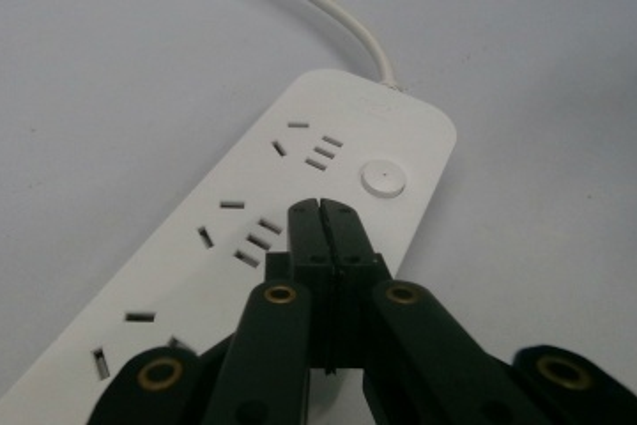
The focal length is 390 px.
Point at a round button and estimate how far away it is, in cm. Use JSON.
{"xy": [383, 176], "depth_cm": 12.5}
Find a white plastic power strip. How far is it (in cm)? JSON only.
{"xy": [349, 144], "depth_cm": 13.5}
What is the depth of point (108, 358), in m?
0.09
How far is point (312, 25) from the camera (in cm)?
23.0
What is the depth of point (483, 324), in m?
0.13
